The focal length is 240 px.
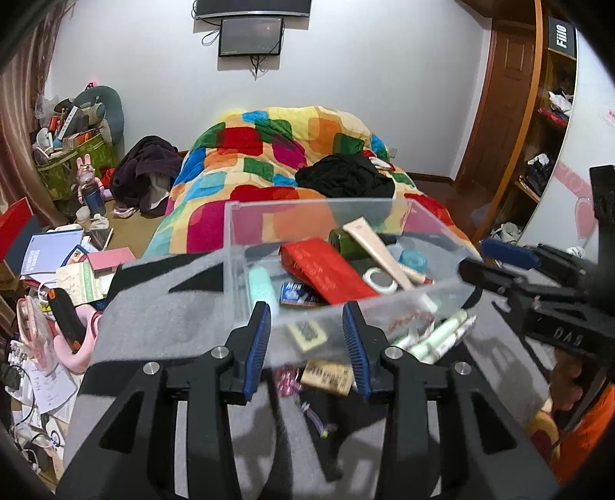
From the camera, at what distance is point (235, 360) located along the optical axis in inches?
2.88

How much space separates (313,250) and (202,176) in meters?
0.531

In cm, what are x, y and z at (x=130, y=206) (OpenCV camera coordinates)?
(-70.6, -16.7, 73.7)

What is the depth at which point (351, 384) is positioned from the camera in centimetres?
16.4

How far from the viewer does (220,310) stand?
0.721 feet

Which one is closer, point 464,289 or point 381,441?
point 381,441

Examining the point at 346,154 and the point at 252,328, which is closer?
the point at 252,328

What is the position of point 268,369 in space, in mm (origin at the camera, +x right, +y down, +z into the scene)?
(-34, 101, 178)

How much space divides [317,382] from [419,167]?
2.414 m

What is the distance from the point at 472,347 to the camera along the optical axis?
0.661 ft

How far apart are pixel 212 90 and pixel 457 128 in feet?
7.316

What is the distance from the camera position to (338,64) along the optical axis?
1299mm

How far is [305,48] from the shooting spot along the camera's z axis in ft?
3.869

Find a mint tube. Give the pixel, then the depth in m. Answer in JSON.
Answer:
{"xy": [261, 284], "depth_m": 0.238}

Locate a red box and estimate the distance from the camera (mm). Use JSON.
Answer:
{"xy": [327, 269], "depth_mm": 242}

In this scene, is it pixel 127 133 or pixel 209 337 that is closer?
pixel 209 337

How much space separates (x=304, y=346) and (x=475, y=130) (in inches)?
99.67

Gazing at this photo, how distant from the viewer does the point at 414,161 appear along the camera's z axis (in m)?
2.031

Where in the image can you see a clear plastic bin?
(388,304)

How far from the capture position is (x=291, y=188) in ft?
1.865

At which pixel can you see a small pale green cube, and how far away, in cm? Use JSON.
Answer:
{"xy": [307, 332], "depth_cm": 15.5}

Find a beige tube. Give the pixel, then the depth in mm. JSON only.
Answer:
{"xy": [379, 254], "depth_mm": 258}

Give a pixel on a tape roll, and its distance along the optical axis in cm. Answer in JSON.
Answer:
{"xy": [379, 278], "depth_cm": 24.4}
